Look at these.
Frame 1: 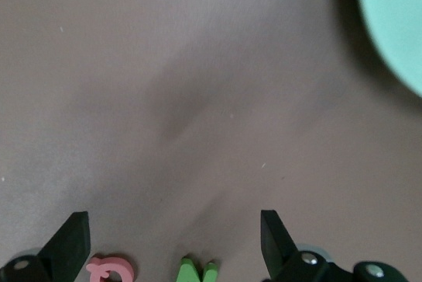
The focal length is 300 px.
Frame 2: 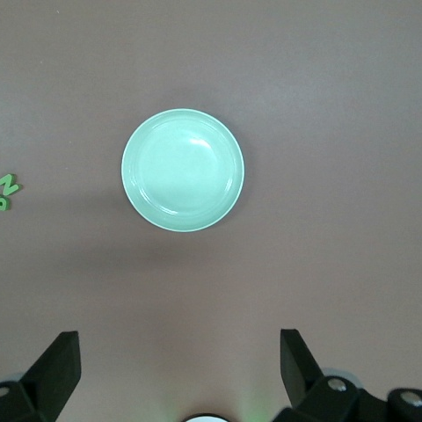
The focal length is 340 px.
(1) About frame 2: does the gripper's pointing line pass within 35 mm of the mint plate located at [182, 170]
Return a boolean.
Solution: false
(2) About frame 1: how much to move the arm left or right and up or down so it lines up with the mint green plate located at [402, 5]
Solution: 156 mm to the right / 125 mm up
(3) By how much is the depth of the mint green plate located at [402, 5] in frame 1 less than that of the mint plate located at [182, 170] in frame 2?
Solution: 364 mm
